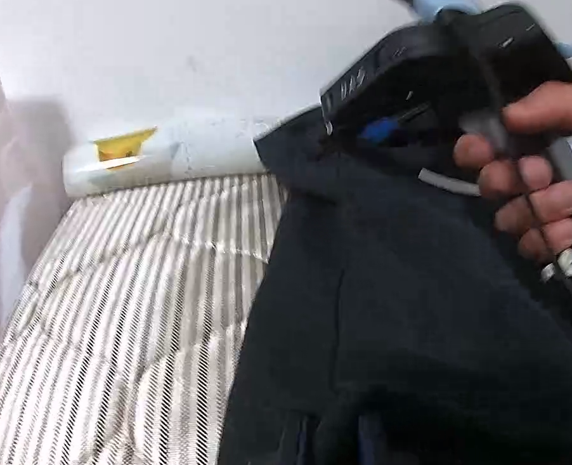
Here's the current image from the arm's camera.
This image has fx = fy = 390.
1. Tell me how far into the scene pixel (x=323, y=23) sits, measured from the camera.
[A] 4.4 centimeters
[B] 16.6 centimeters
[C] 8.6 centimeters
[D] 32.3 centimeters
[D] 32.3 centimeters
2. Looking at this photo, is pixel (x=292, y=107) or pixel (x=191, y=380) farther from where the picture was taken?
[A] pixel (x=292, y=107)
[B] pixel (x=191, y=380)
[A] pixel (x=292, y=107)
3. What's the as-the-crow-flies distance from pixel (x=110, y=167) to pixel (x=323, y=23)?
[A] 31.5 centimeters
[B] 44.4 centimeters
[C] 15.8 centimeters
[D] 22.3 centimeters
[D] 22.3 centimeters
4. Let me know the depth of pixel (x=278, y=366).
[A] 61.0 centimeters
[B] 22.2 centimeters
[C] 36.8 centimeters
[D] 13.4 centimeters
[D] 13.4 centimeters
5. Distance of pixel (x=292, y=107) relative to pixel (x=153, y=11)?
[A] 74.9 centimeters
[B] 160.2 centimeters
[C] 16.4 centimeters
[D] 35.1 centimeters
[C] 16.4 centimeters
